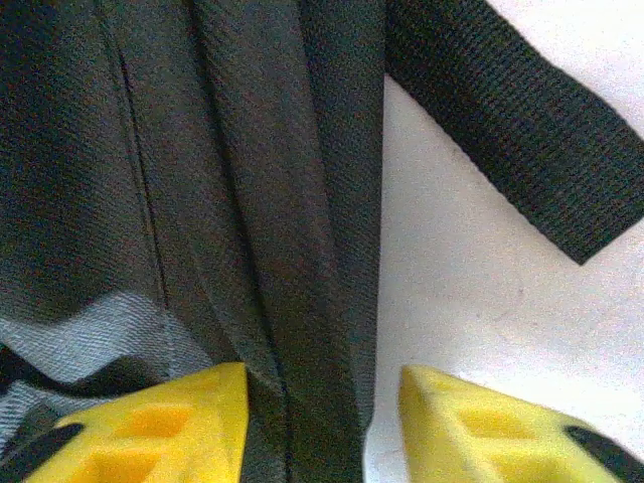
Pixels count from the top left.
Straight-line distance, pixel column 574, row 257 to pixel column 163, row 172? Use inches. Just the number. 3.7
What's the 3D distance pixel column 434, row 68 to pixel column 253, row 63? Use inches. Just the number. 1.8
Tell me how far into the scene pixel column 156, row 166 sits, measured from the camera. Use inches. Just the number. 3.4
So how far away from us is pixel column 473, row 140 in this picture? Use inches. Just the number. 3.7
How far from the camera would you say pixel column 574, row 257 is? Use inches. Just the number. 3.5
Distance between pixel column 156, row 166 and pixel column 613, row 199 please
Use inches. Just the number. 3.9
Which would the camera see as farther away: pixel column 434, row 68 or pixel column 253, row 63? pixel column 434, row 68
